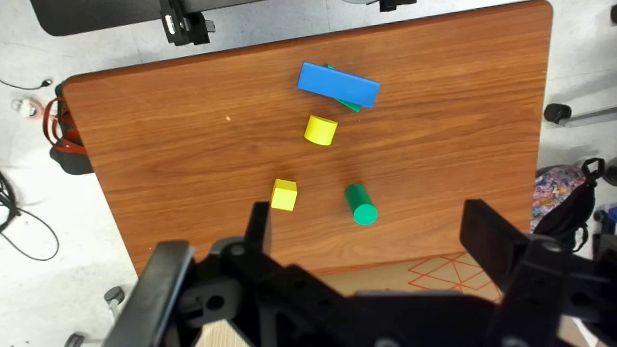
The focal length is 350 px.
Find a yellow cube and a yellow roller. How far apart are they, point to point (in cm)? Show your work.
Yellow cube: pixel (286, 188), depth ≈ 44.4 cm
Yellow roller: pixel (320, 126), depth ≈ 42.9 cm
Difference in the image plane ≈ 8.7 cm
Depth difference = 44.4 − 42.9 = 1.5 cm
Distance = √(difference in the image plane² + depth difference²) = √(8.7² + 1.5²) = 8.8 cm
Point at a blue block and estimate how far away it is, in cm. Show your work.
Position in the image: (322, 81)
Edges: (300, 74), (376, 95)
Size in pixels = √((376 − 300)² + (95 − 74)²) = 79 px
Real size ≈ 8.5 cm
Depth = focal length × real size ÷ size in pixels = 350 × 8.5 ÷ 79 = 37.7 cm
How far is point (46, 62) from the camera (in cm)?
112.2
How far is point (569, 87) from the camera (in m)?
1.17
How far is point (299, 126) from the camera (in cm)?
45.1
